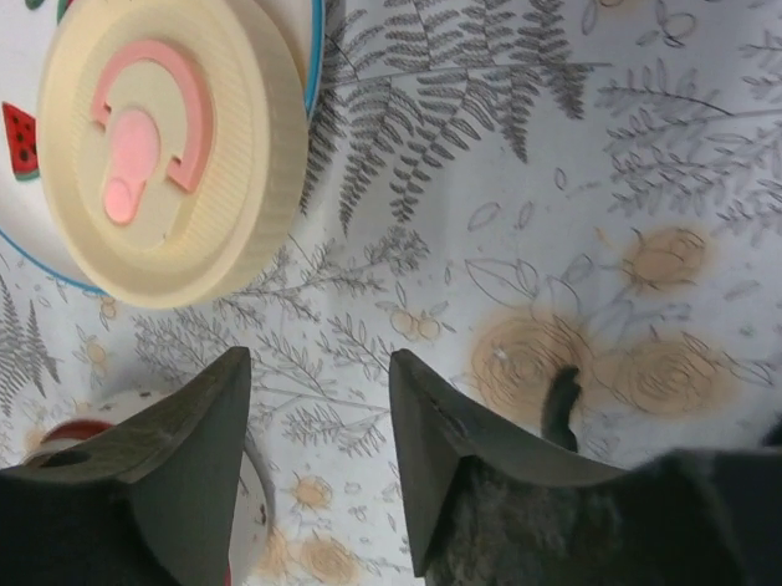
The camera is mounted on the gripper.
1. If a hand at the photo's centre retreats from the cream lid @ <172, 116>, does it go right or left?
right
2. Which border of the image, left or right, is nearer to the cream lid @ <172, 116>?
left
